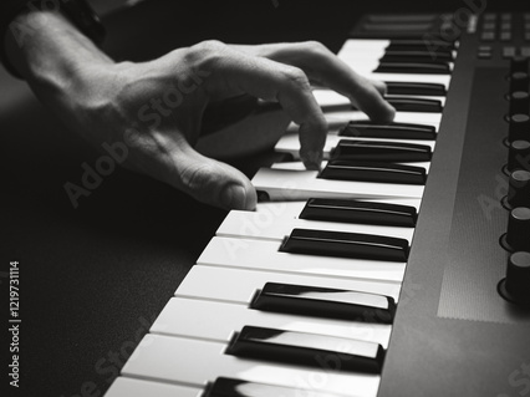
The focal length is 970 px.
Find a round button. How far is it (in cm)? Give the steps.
Location: (521, 280)
Edges: (520, 304), (521, 252)
Apparent span = √((521 - 520)² + (304 - 252)²) = 52 px
True span ≈ 3.0 cm
Depth = focal length · true span / apparent span = 970 · 3.0 / 52 = 56.0 cm
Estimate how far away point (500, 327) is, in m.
0.551
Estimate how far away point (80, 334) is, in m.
0.589
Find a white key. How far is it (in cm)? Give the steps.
Location: (244, 315)
Edges: (159, 315), (388, 330)
Apparent span = √((388 - 159)² + (330 - 315)²) = 229 px
True span ≈ 13.3 cm
Depth = focal length · true span / apparent span = 970 · 13.3 / 229 = 56.3 cm
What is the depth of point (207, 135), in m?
0.817
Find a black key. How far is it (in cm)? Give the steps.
Location: (306, 349)
Edges: (232, 341), (383, 357)
Apparent span = √((383 - 232)² + (357 - 341)²) = 152 px
True span ≈ 8.5 cm
Depth = focal length · true span / apparent span = 970 · 8.5 / 152 = 54.2 cm
